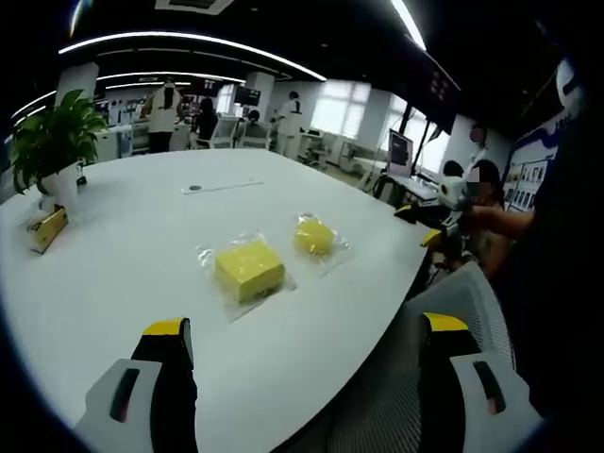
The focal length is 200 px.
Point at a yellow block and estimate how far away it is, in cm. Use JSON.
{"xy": [250, 269], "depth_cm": 26.3}
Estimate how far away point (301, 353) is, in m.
0.209
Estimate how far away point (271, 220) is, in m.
0.473
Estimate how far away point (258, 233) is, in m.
0.414
